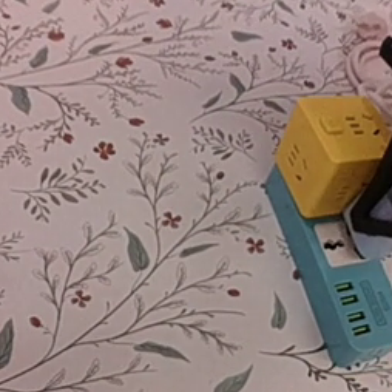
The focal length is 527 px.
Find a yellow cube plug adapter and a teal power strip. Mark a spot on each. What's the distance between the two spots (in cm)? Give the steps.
Yellow cube plug adapter: at (331, 152), depth ≈ 31.5 cm
Teal power strip: at (353, 298), depth ≈ 33.6 cm
Offset in the image plane ≈ 9.3 cm
Depth offset = 33.6 - 31.5 = 2.1 cm
Straight-line distance = √(offset in the image plane² + depth offset²) = √(9.3² + 2.1²) = 9.5 cm
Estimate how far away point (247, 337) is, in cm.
34.3
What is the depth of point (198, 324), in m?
0.339
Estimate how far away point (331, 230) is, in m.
0.357
